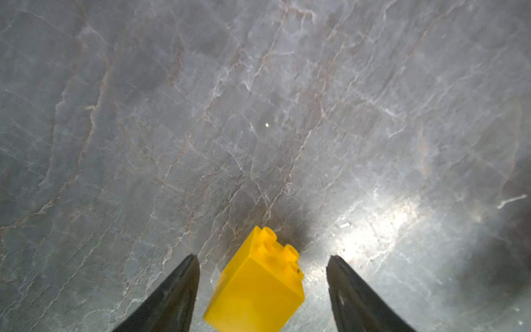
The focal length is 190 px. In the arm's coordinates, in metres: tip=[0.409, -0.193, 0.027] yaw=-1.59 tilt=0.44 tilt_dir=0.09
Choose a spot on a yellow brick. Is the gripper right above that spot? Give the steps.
Yellow brick: pixel (259, 290)
Where the gripper would land: (264, 272)
Offset right in the image ≈ -0.002 m
Offset up in the image ≈ -0.001 m
Image right, in the arm's axes = (cos(yaw), sin(yaw)) = (cos(-1.59), sin(-1.59)) = (-0.019, -1.000)
Image up, in the arm's axes = (-sin(yaw), cos(yaw)) = (1.000, -0.019)
Move = offset right · image right + offset up · image up = -0.002 · (-0.019, -1.000) + (-0.001) · (1.000, -0.019) = (-0.001, 0.002) m
Goal = tip + move = (0.409, -0.193) + (-0.001, 0.002) = (0.408, -0.191) m
Length of the move = √((-0.001)² + 0.002²) = 0.002 m
Lined up (within 0.02 m)? 0.002 < 0.02, so yes
